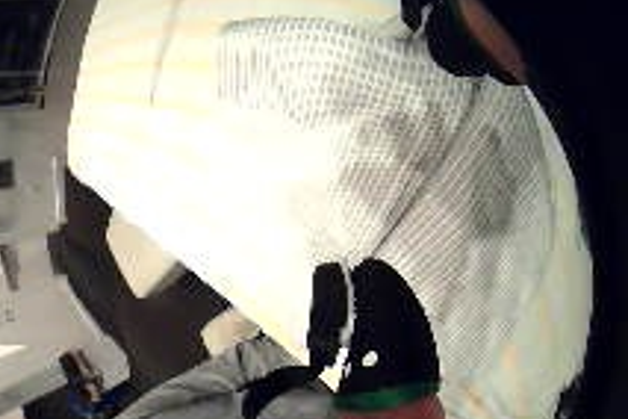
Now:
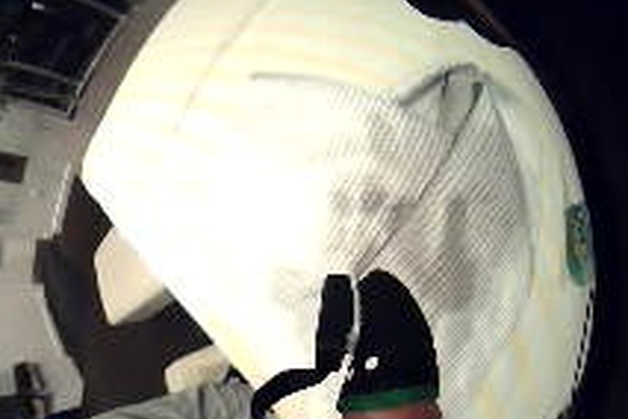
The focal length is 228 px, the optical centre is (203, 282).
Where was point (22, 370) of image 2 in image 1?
[67, 359]
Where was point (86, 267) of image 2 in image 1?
[100, 245]
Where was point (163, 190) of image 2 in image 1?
[154, 165]
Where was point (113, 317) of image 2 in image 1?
[138, 290]
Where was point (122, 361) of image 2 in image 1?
[158, 328]
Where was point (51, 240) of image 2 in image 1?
[59, 230]
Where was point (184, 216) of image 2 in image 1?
[182, 189]
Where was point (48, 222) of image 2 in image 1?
[51, 214]
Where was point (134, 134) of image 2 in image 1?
[108, 112]
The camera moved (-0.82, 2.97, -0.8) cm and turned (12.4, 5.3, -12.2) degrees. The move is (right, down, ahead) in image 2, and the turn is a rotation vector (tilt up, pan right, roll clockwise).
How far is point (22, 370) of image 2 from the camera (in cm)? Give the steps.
Same point in image 1: (67, 359)
Lens distortion: too large to triangulate
Estimated depth ≈ 186.8 cm
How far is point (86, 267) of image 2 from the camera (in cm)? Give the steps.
Same point in image 1: (100, 245)
Lens distortion: too large to triangulate
Estimated depth ≈ 205.3 cm
